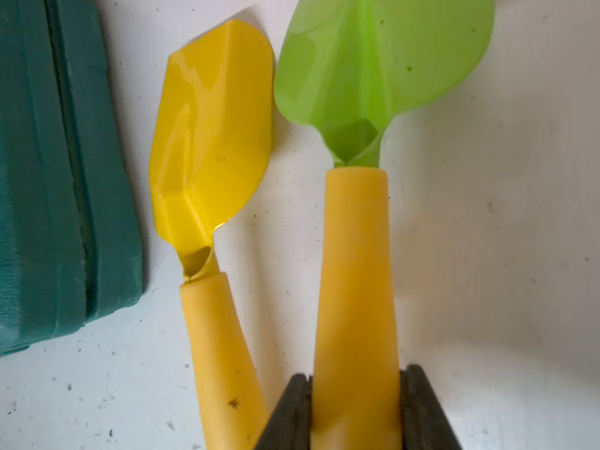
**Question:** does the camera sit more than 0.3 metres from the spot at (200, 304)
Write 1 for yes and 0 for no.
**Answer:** 0

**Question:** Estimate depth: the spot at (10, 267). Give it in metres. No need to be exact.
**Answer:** 0.14 metres

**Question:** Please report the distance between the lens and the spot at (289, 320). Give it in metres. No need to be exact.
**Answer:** 0.14 metres

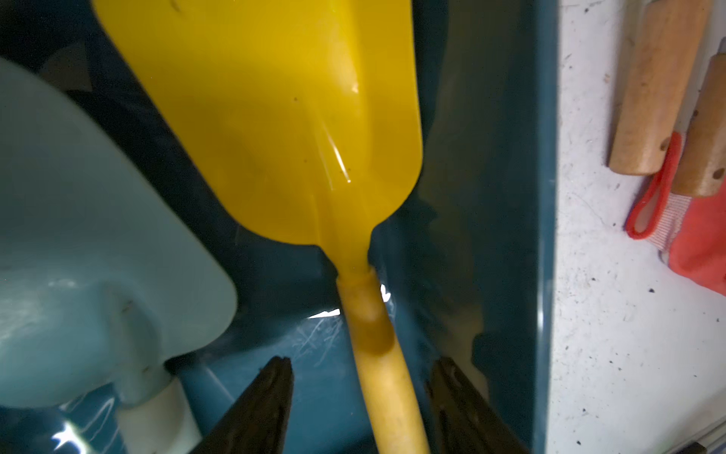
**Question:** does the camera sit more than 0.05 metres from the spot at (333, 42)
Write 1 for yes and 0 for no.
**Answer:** 1

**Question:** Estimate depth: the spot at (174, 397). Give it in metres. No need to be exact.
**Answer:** 0.09 metres

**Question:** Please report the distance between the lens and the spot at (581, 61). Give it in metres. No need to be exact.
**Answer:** 0.14 metres

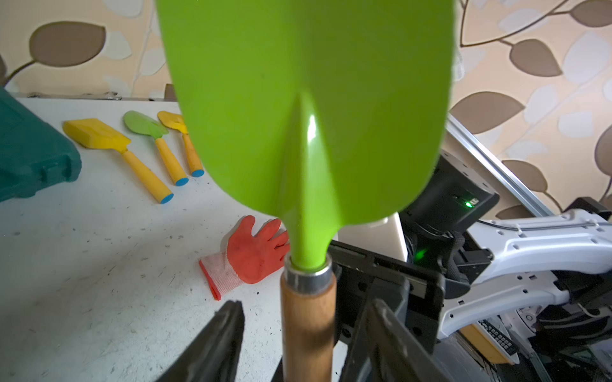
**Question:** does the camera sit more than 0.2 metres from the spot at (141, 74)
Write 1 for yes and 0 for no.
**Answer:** 1

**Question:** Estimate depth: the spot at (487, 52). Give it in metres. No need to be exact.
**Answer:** 0.49 metres

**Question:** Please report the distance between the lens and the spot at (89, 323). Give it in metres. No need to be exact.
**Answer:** 0.24 metres

